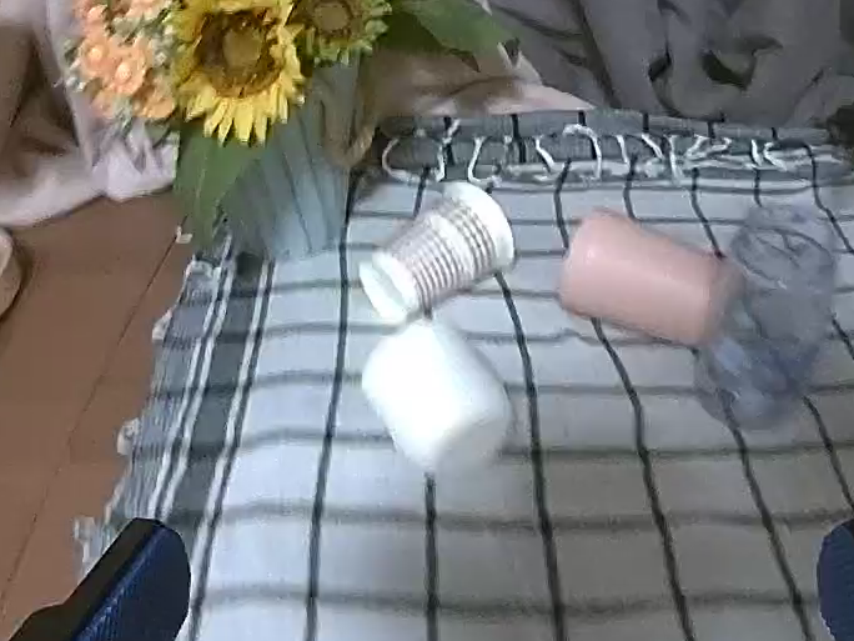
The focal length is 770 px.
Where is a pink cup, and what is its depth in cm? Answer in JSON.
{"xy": [642, 290], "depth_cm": 48.5}
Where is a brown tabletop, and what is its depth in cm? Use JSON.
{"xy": [11, 456], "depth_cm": 41.9}
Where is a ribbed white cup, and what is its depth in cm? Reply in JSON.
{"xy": [442, 251], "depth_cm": 51.7}
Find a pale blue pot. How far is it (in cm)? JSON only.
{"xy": [290, 195], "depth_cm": 55.6}
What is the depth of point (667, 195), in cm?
67.0
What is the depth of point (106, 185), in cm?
69.3
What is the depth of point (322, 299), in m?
0.55
